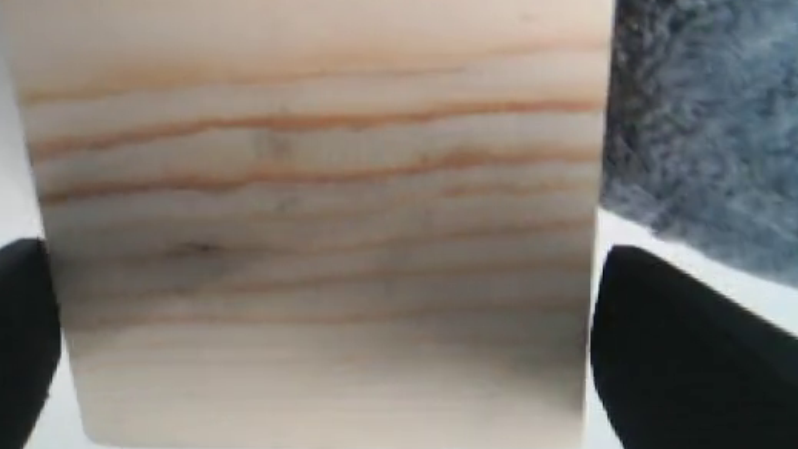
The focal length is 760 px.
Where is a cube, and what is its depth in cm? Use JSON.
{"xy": [320, 171], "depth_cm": 10.3}
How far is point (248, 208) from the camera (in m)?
0.106
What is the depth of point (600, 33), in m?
0.093
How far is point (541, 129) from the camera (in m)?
0.098
